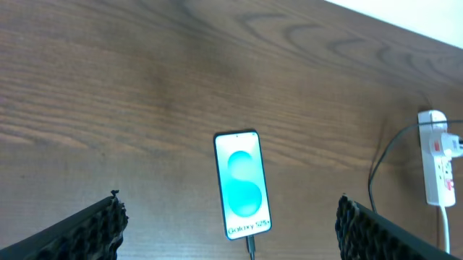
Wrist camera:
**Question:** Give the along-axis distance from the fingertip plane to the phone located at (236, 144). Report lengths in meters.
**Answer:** about 0.250 m

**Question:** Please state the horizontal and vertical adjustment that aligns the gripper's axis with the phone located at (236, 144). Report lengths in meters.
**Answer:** 0.005 m to the right; 0.111 m down

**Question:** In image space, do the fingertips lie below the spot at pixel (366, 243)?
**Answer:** no

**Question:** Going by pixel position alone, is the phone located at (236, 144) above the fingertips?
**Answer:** yes

